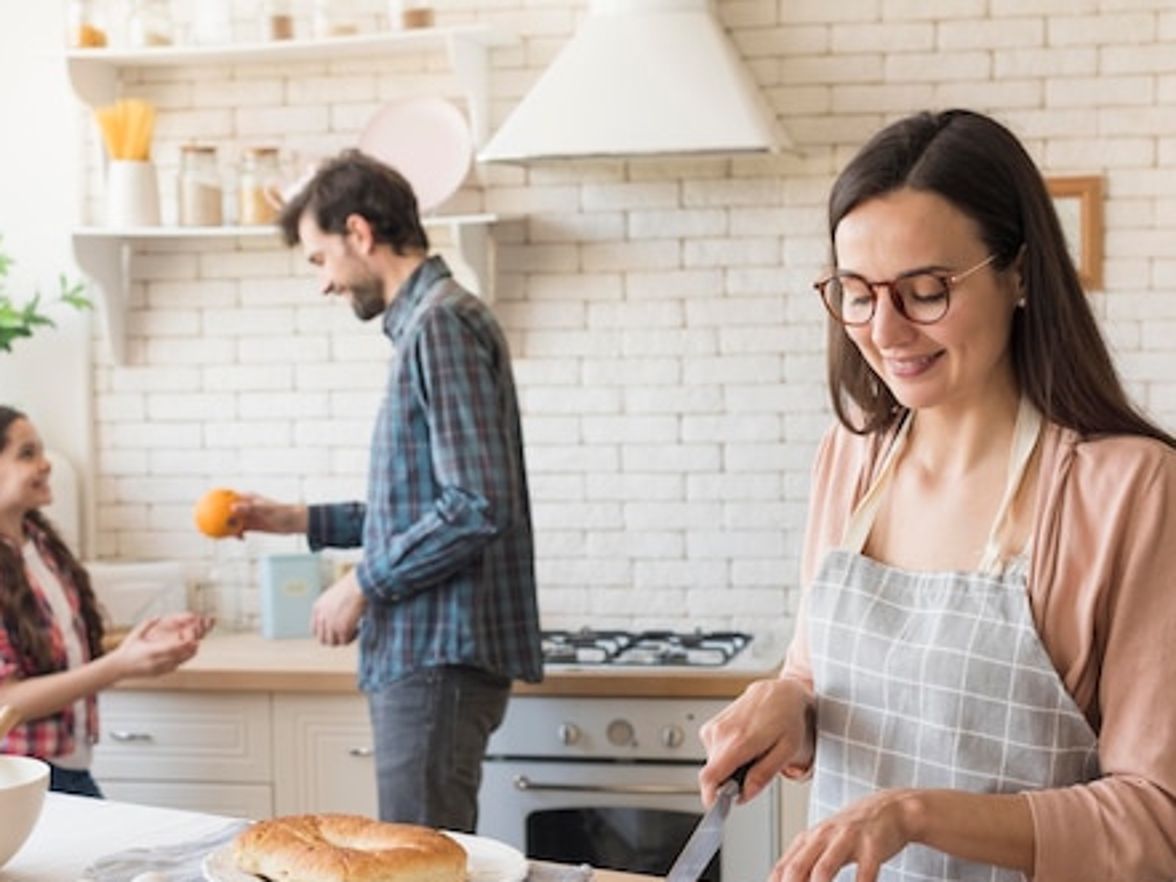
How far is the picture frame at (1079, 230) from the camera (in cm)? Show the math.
Opposite edges: (1085, 174), (1088, 291)
Real size ~ 25.9 cm
Size in the image = sqrt((1088 - 1085)**2 + (291 - 174)**2) = 117 px
Focal length ~ 1980 px
Distance from the camera = focal length * real size / size in the image = 1980 * 25.9 / 117 = 438.3 cm
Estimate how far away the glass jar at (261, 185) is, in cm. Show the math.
Opposite edges: (261, 146), (261, 225)
Real size ~ 18.4 cm
Size in the image = 225 - 146 = 79 px
Distance from the camera = focal length * real size / size in the image = 1980 * 18.4 / 79 = 461.2 cm
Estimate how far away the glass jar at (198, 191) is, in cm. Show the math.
Opposite edges: (200, 144), (200, 228)
Real size ~ 19.4 cm
Size in the image = 228 - 144 = 84 px
Distance from the camera = focal length * real size / size in the image = 1980 * 19.4 / 84 = 457.3 cm
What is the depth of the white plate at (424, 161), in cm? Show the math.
Opposite edges: (382, 107), (461, 186)
Real size ~ 26.3 cm
Size in the image = sqrt((461 - 382)**2 + (186 - 107)**2) = 112 px
Distance from the camera = focal length * real size / size in the image = 1980 * 26.3 / 112 = 464.9 cm
